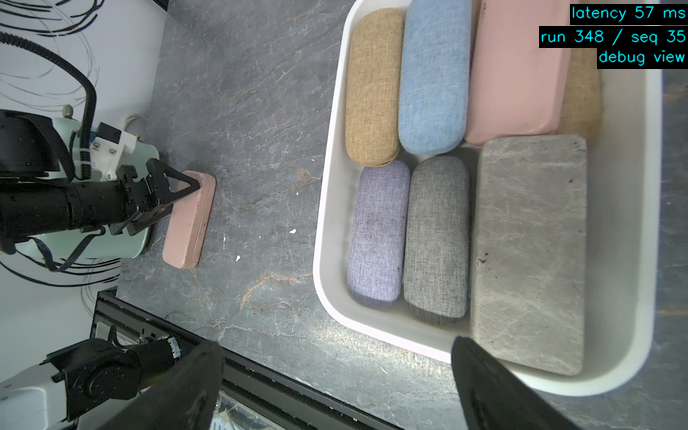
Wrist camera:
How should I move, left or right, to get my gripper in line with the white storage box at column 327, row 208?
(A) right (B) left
B
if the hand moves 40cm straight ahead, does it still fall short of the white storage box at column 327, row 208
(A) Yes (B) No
B
